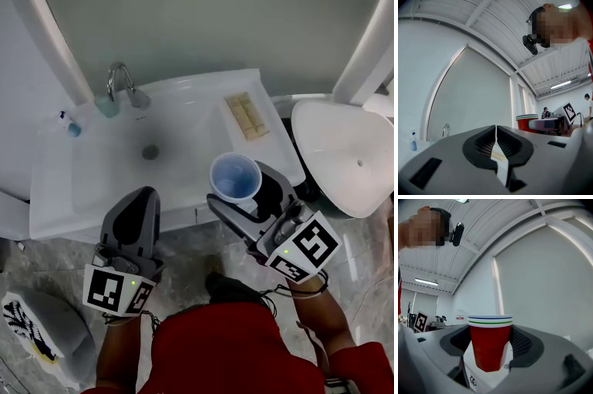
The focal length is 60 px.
| camera range to the spot at (445, 313) | 9.0 ft |
| camera range to the spot at (440, 275) | 5.7 ft |
| camera range to the spot at (489, 307) | 2.9 ft |
| camera range to the cup at pixel (490, 345) | 0.2 ft |
| camera range to the spot at (455, 269) | 5.7 ft |
| camera range to the spot at (445, 312) | 8.9 ft |
